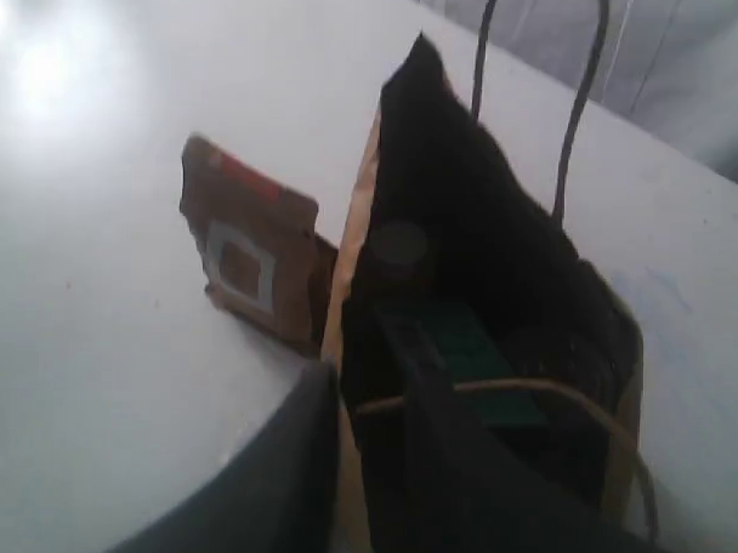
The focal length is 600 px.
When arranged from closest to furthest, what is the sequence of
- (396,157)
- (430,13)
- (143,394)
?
(396,157) < (143,394) < (430,13)

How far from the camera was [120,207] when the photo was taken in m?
0.64

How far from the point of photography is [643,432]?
19.10 inches

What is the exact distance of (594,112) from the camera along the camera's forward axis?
0.77m

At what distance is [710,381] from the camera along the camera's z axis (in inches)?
20.26

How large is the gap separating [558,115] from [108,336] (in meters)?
0.59

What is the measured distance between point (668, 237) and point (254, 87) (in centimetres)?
53.8

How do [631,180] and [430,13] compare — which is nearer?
[631,180]

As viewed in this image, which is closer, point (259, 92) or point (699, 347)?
point (699, 347)

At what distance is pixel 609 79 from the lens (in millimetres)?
783

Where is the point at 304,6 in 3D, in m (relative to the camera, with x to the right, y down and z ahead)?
(-0.104, -0.434, 0.945)

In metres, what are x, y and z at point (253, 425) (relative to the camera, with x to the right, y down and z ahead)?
(-0.092, 0.117, 0.481)

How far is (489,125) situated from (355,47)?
0.841 ft

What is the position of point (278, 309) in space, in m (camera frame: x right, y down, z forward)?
(-0.069, 0.026, 0.460)

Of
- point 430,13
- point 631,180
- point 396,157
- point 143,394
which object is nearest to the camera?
point 396,157

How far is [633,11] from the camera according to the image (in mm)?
720

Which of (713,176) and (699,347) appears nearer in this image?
(699,347)

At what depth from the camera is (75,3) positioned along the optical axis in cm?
93.6

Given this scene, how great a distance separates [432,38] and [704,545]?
72.2cm

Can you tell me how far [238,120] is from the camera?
0.75m

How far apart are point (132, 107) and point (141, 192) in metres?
0.17

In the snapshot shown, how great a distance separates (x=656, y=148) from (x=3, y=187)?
0.75 meters

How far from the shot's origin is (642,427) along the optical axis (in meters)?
0.49
